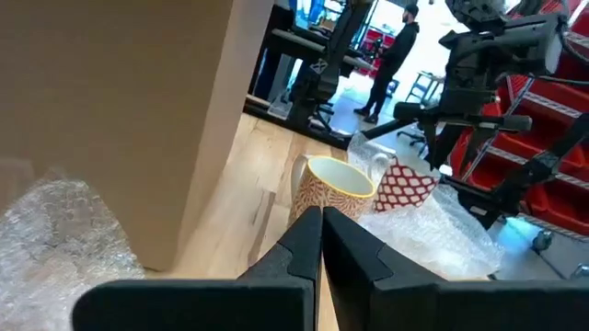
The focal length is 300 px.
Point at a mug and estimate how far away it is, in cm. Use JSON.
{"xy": [409, 180], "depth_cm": 48.5}
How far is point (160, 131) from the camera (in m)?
0.201
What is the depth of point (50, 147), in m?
0.207
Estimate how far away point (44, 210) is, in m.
0.204
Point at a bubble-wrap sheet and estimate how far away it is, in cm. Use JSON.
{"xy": [66, 253], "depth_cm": 19.4}
